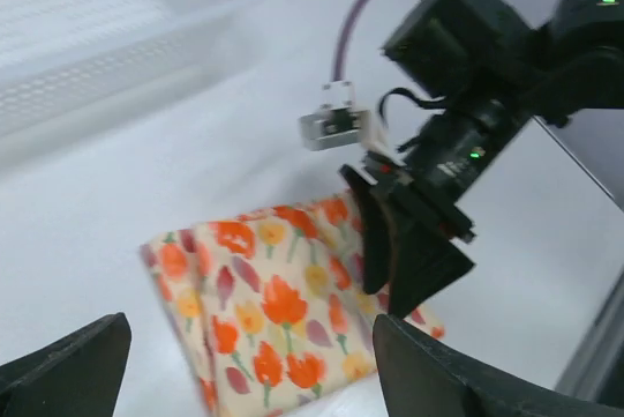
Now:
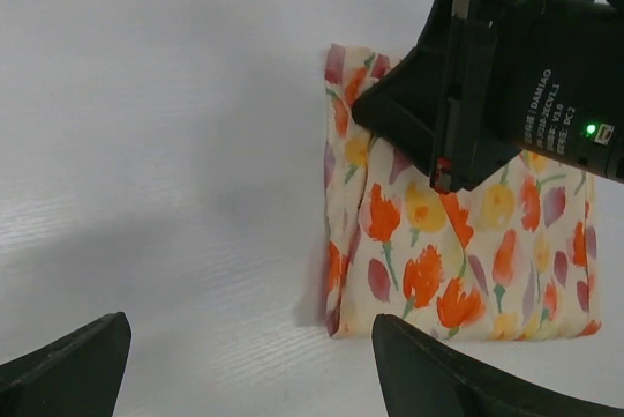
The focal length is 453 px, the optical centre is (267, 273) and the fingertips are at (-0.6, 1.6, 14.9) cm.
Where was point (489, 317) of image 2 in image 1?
[335, 364]
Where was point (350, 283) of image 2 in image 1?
[219, 395]
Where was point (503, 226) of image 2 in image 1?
[325, 293]
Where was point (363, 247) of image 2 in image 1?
[219, 363]
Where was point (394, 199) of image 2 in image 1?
[228, 320]
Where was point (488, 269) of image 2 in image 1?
[328, 326]
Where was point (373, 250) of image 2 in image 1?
[226, 361]
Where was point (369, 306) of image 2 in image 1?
[238, 402]
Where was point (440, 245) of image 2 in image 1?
[267, 338]
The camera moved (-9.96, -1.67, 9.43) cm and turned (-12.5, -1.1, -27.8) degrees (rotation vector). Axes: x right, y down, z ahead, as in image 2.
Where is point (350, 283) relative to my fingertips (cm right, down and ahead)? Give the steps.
Match in image 1: (219, 395)
Lens distortion: small
With the camera's turn undone = (219, 395) rotated by (12.5, 1.1, 27.8) degrees = (202, 264)
Shift in x = 202 - 350 = -148 px
Pixels from centre = 202 - 267 = -65 px
Depth = (focal length · move right - pixels from centre · move ahead) / shift = (453 · (-9.96) - (-65) · 9.43) / (-148) = (-4511.88 - (-612.95)) / (-148) = -3898.93 / (-148) = 26.3 cm
Right of the camera = (x - centre x) · depth / focal length = (350 - 267) · 26.3 / 453 = 4.8 cm
Down from the camera = (y - centre y) · depth / focal length = (283 - 273) · 26.3 / 453 = 0.6 cm
Offset = (right, down, depth) - fingertips = (4.8, 0.6, 26.3) - (-0.6, 1.6, 14.9) = (5.4, -1.0, 11.4) cm
Is that point where the fingertips would close? no
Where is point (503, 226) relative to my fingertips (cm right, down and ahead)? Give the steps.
Match in image 1: (325, 293)
Lens distortion: small
With the camera's turn undone = (325, 293) rotated by (12.5, 1.1, 27.8) degrees = (342, 225)
Shift in x = 342 - 503 = -161 px
Pixels from centre = 342 - 267 = 75 px
Depth = (focal length · move right - pixels from centre · move ahead) / shift = (453 · (-9.96) - 75 · 9.43) / (-161) = (-4511.88 - 707.25) / (-161) = -5219.13 / (-161) = 32.4 cm
Right of the camera ≈ 17.1 cm
Down from the camera ≈ -3.3 cm
Offset = (right, down, depth) - fingertips = (17.1, -3.3, 32.4) - (-0.6, 1.6, 14.9) = (17.7, -4.9, 17.5) cm
Is that point where the fingertips would close? no
